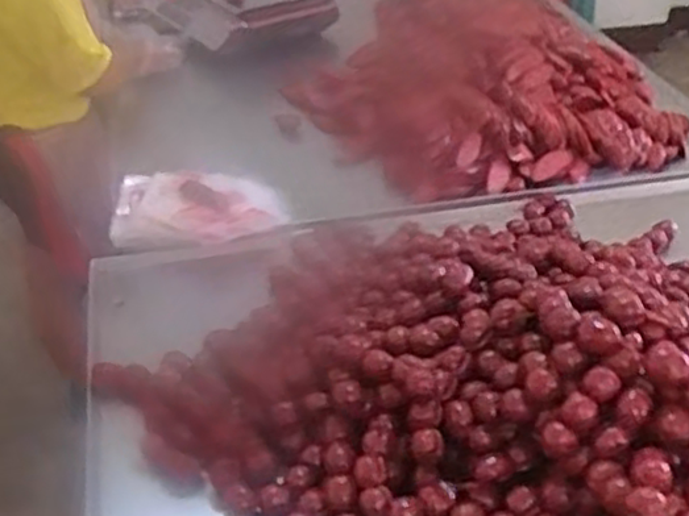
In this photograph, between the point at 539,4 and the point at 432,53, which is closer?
the point at 432,53

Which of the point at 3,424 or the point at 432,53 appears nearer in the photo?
the point at 432,53

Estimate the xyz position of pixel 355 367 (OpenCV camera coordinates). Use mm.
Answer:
(11, 118, 909)

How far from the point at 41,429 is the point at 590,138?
1441 millimetres

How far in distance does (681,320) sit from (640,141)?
64.0 centimetres

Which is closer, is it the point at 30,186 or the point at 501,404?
the point at 501,404

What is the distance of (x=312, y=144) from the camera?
1492 millimetres

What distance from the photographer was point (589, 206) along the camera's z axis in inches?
53.96

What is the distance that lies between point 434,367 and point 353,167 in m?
0.629

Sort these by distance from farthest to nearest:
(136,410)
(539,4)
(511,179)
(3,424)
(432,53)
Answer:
(3,424)
(539,4)
(432,53)
(511,179)
(136,410)

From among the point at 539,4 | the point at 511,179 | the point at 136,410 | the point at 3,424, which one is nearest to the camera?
the point at 136,410

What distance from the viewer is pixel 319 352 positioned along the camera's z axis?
3.126 ft

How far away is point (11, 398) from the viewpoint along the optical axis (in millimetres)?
2085

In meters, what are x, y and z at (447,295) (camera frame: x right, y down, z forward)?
(0.120, 0.044, 0.991)

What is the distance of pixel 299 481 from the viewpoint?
2.862ft

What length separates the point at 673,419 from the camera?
770 millimetres

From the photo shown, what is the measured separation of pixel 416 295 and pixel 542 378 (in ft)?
0.776

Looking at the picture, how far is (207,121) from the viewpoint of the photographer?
1.624 meters

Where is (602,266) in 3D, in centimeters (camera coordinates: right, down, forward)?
(31.7, 1.1, 103.8)

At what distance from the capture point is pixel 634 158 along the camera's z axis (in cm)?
141.3

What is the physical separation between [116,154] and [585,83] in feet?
2.880

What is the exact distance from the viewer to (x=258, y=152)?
1.545 m

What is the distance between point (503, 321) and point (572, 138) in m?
0.619
